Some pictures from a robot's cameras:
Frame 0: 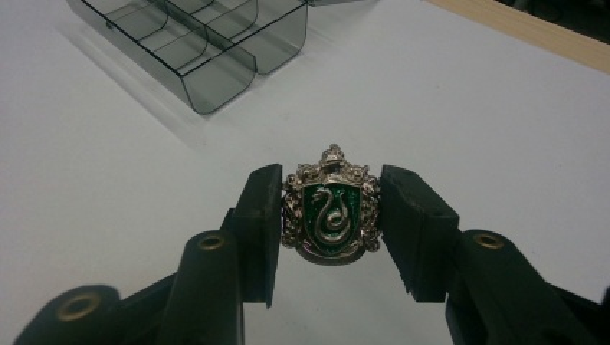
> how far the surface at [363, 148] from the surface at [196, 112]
12.5 cm
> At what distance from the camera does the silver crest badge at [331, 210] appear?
8.6 cm
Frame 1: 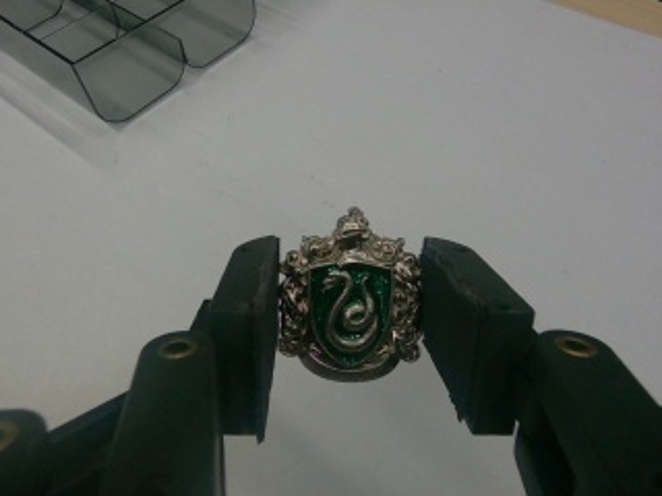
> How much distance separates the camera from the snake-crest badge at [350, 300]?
8.6 cm
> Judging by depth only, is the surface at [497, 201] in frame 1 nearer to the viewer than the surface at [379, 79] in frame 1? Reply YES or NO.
YES
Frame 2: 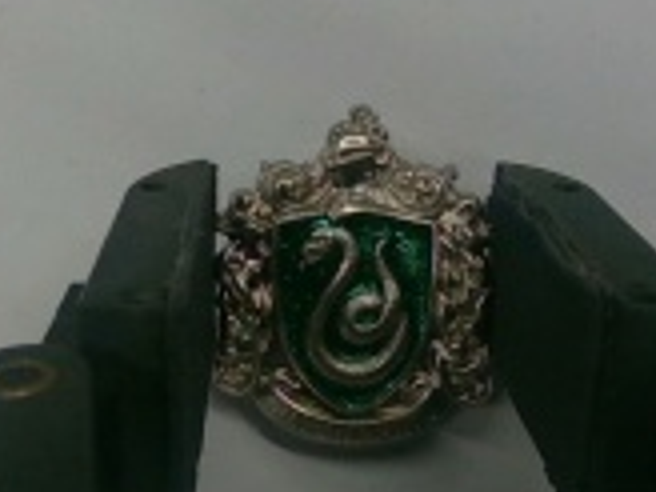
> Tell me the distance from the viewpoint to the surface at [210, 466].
10.1 cm
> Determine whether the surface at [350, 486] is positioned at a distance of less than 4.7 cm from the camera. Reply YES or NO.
NO
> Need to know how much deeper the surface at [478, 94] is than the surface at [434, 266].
3.8 cm
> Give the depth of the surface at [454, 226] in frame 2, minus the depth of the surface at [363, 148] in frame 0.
-13.4 cm
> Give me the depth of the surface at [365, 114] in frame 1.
25.0 cm
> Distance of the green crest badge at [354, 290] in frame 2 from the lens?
8.6 cm
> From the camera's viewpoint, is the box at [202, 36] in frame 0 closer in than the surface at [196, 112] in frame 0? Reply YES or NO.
NO
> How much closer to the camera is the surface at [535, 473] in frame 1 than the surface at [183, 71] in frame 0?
19.5 cm
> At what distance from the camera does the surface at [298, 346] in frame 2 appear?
8.7 cm
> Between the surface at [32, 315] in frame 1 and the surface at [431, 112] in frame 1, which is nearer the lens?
The surface at [32, 315] in frame 1
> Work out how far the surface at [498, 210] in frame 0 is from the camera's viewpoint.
19.9 cm
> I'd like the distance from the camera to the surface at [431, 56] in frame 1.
27.9 cm
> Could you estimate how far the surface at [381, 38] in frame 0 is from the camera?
29.2 cm
